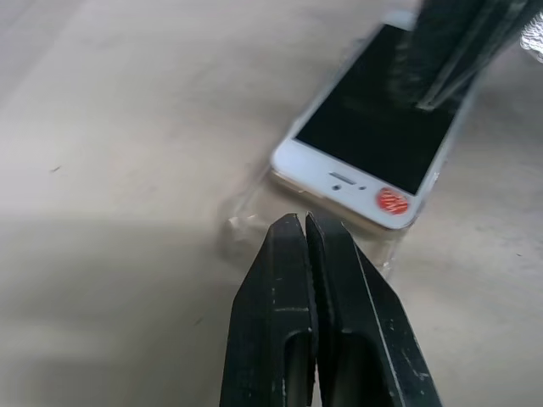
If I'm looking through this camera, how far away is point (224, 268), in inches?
roughly 4.7 in
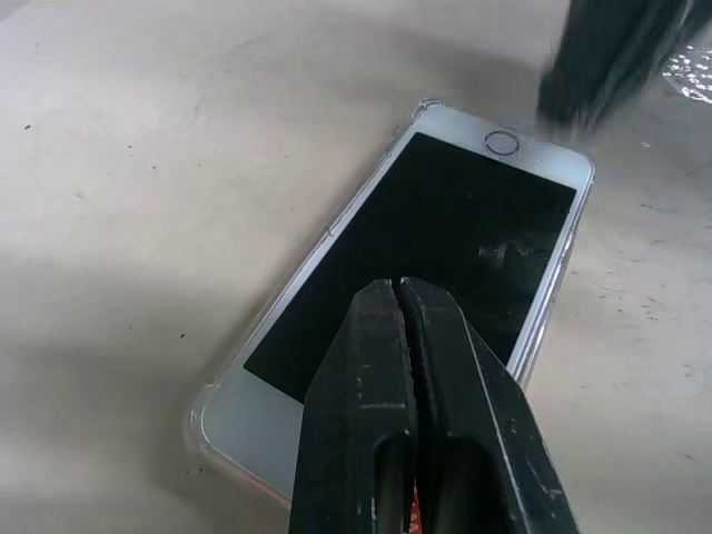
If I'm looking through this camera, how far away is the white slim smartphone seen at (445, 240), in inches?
roughly 4.9 in
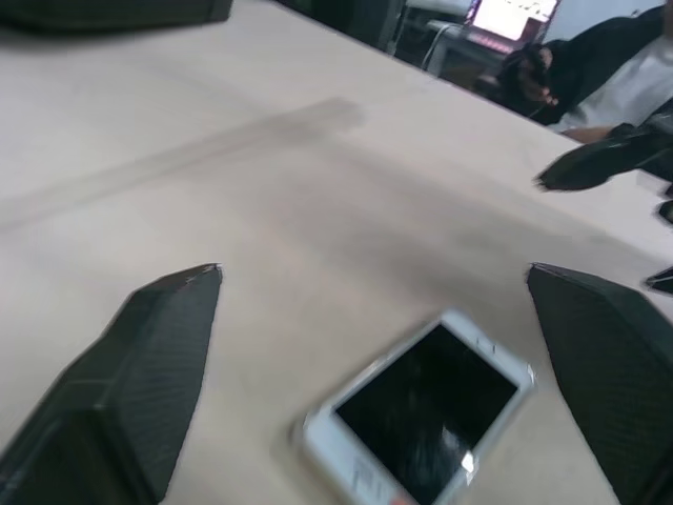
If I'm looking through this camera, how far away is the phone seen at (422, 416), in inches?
roughly 6.9 in
